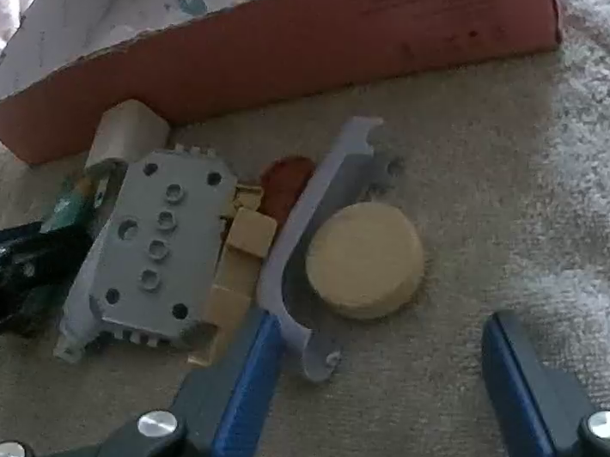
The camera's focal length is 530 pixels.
Query: More than 0.07 meters wide: is that true of the tan disc?
Result: nope
Query: Can you tell how far the curved grey bracket at pixel column 348, row 168 is from the camera, in m? No need to be exact.
Result: I'd say 0.15 meters.
